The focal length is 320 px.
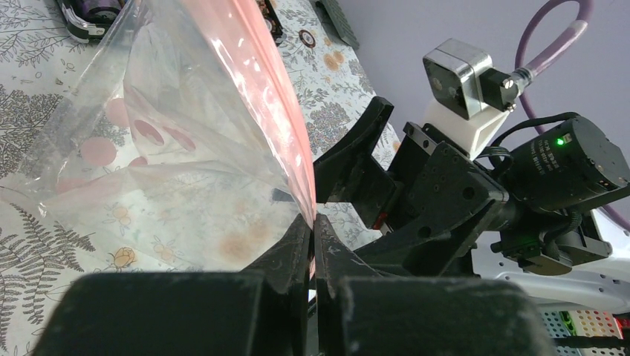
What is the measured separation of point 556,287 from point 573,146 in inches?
10.66

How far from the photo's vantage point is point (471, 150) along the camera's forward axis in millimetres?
212

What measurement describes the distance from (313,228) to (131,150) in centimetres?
29.2

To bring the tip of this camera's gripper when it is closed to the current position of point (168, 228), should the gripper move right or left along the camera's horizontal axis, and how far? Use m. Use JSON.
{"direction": "left", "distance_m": 0.155}

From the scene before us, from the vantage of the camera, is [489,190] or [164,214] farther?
[164,214]

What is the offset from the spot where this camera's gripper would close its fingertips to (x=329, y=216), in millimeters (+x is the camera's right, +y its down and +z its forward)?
(22, 37, 351)

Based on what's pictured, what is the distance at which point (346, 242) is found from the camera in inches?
19.99

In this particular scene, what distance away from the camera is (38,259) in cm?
26.0

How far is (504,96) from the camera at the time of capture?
0.19 meters

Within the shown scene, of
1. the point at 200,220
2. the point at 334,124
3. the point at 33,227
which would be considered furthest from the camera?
the point at 334,124

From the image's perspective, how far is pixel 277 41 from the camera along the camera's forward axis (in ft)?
1.71

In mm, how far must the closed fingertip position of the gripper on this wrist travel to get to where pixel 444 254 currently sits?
96

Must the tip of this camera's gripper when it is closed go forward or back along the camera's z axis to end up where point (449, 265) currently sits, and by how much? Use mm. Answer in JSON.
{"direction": "forward", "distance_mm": 47}

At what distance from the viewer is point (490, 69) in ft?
0.62

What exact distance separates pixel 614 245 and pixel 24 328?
504 millimetres

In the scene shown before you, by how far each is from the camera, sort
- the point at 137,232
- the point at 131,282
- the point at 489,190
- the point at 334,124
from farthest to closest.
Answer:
1. the point at 334,124
2. the point at 137,232
3. the point at 489,190
4. the point at 131,282

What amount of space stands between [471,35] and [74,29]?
0.64m

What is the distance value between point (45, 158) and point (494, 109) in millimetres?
371

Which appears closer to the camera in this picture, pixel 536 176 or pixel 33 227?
pixel 536 176

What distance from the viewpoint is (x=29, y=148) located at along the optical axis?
0.28m

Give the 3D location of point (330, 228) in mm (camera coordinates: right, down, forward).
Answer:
(5, 18, 124)

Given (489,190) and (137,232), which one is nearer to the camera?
(489,190)

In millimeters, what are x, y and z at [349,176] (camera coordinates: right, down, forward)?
(29, -4, 280)

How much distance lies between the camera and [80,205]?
29.1cm

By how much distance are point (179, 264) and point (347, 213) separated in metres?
0.28

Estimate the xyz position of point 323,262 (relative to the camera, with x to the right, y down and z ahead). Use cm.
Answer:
(0.2, 2.2, 8.8)

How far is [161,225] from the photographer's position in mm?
333
